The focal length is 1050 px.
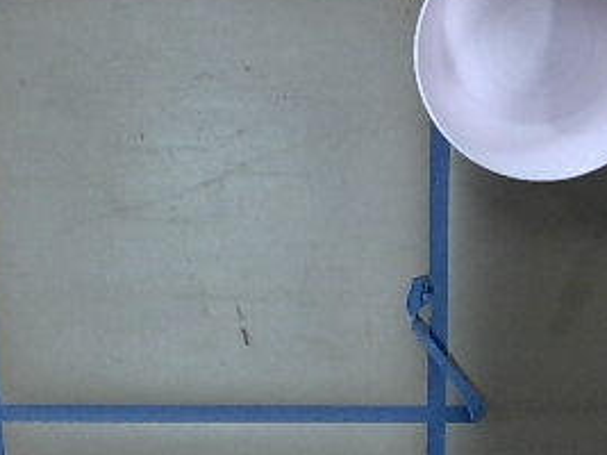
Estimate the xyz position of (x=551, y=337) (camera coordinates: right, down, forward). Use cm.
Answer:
(13.0, 5.8, 55.1)

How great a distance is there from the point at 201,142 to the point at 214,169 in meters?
0.015

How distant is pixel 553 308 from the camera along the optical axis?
0.545 m

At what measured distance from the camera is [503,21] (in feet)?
1.631

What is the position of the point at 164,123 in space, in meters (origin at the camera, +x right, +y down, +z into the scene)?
(-0.069, -0.052, 0.535)

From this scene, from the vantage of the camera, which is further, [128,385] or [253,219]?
[128,385]

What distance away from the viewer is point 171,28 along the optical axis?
0.519 meters

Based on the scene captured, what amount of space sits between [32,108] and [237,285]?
0.136m

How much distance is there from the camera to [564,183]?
523 mm

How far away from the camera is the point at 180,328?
57.0 centimetres

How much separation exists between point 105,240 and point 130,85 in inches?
3.26

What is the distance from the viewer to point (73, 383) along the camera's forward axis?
586 mm

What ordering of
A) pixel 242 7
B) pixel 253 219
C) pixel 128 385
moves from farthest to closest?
pixel 128 385, pixel 253 219, pixel 242 7

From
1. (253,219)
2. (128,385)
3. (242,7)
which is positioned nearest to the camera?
(242,7)

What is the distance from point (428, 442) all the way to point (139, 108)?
235mm

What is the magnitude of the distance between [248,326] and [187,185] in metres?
0.082

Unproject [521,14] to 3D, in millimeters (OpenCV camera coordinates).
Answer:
(105, -102, 495)

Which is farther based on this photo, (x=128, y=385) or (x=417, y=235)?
(x=128, y=385)

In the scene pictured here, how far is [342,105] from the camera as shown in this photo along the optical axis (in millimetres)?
523

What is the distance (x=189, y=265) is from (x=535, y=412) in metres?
0.200

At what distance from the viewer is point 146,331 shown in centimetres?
57.2

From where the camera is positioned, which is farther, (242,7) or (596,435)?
(596,435)

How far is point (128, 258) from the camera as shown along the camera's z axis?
22.05 inches
